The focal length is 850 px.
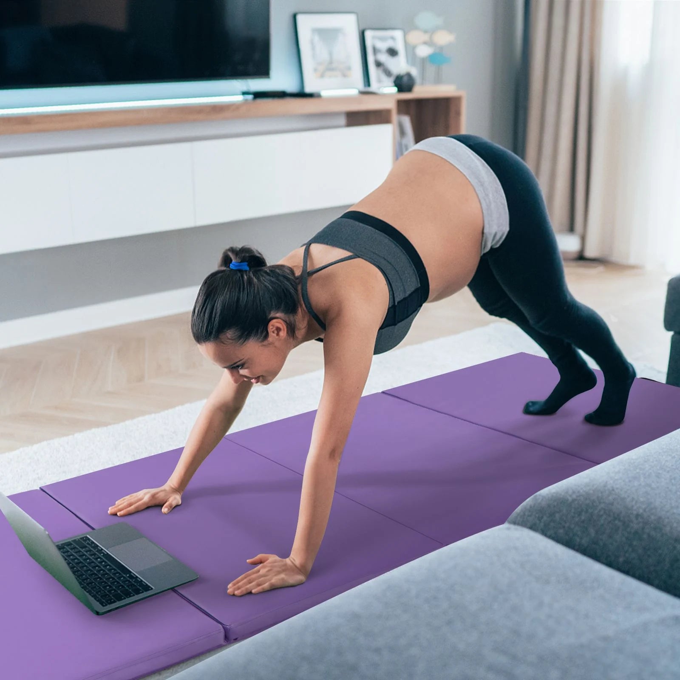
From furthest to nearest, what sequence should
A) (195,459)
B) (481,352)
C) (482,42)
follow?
(482,42) → (481,352) → (195,459)

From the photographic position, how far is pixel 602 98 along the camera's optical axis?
4.61 meters

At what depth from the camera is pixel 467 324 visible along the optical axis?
12.2 feet

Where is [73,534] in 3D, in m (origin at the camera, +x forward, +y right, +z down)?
(1.65, -0.52, 0.38)

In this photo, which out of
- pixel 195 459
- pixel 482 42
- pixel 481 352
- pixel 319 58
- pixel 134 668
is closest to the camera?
pixel 134 668

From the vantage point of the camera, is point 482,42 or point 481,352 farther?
point 482,42

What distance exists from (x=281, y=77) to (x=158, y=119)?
2.96 ft

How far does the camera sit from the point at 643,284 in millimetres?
4309

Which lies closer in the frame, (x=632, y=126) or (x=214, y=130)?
(x=214, y=130)

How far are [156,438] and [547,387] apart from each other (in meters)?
1.15

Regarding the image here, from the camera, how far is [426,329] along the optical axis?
3637 millimetres

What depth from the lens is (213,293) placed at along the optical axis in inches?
56.3

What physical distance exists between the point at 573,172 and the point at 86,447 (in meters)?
3.43

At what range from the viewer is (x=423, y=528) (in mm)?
1660

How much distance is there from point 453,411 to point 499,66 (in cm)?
327

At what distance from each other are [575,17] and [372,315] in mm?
3704

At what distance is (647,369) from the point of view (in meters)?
3.05

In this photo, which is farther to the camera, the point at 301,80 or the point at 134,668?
the point at 301,80

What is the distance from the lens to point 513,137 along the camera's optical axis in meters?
5.09

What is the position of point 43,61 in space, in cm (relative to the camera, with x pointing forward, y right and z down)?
(321, -112, -105)

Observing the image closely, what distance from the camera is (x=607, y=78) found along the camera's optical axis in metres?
4.58

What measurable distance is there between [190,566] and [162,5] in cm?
263

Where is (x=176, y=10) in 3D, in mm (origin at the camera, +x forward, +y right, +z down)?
(3486, -668, -1348)
